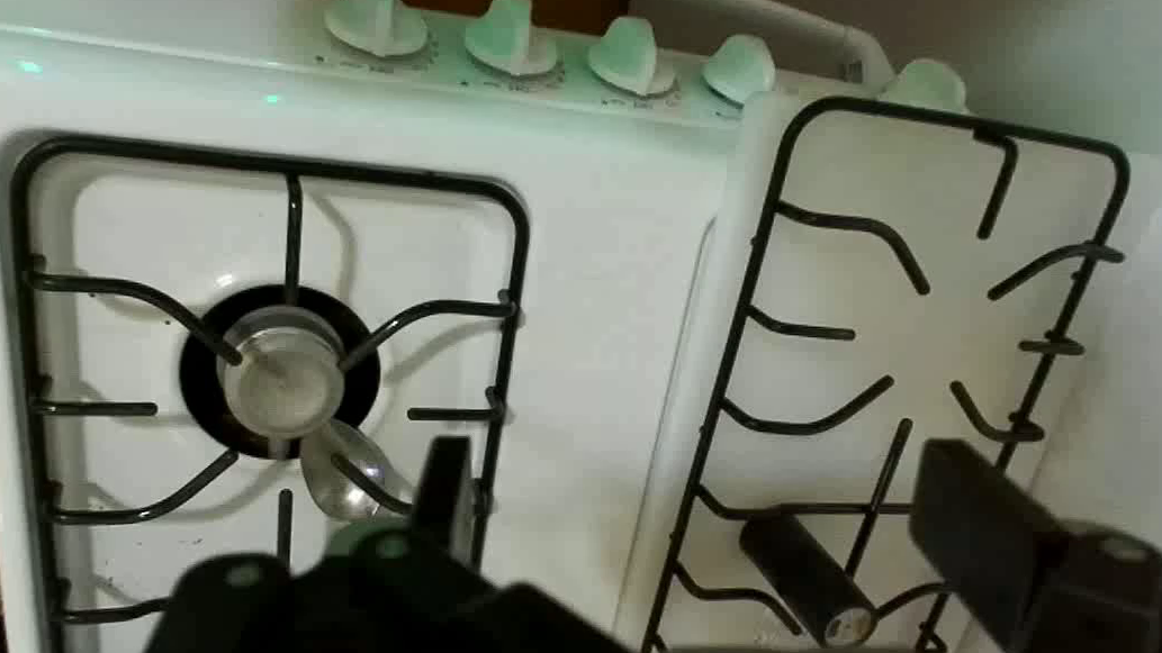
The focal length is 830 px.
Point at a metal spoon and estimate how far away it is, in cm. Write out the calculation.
Location: (345, 500)
Edge pixels: (317, 505), (383, 451)
Apparent size = √((383 - 317)² + (505 - 451)²) = 85 px
True size ≈ 4.5 cm
Distance = focal length × true size / apparent size = 830 × 4.5 / 85 = 43.9 cm
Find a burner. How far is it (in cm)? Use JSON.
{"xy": [261, 298], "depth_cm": 41.3}
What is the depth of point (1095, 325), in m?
0.49
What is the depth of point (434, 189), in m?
0.40
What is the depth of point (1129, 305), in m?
0.48
